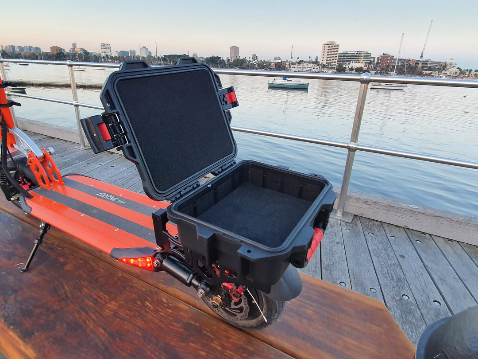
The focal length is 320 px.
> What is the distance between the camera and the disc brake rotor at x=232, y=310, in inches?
26.4 in
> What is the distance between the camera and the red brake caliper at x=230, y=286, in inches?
22.6 in
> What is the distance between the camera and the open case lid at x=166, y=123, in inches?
26.1 in
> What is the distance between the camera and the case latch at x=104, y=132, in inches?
21.6 in
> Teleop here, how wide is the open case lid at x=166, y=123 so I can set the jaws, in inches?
11.4 in
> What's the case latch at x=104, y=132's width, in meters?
0.072 m
